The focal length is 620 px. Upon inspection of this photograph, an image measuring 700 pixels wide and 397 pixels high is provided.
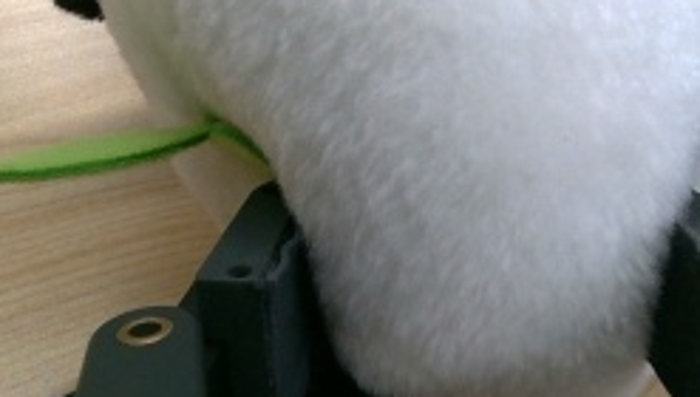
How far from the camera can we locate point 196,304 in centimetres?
7.5

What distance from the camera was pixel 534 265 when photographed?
7.5 centimetres

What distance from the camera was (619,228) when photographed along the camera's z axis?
0.075 m

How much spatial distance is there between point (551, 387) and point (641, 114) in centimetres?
3.7

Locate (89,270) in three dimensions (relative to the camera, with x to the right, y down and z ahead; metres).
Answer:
(-0.059, 0.017, 0.147)

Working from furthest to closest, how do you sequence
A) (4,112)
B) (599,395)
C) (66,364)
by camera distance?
(4,112) → (66,364) → (599,395)

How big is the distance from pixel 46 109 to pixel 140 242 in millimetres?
48

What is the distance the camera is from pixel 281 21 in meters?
0.079

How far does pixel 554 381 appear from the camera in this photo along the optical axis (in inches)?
3.10

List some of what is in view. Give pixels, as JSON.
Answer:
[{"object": "green felt leaf", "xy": [75, 154]}]

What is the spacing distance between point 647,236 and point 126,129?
0.140 m

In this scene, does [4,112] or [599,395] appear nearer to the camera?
[599,395]

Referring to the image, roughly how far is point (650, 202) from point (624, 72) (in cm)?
1.7

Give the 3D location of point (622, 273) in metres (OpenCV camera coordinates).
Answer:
(0.035, 0.010, 0.076)

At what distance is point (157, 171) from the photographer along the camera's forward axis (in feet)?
0.548

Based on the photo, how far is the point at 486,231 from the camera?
0.075 metres

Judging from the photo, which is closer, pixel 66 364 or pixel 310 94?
pixel 310 94

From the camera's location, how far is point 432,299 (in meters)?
0.077
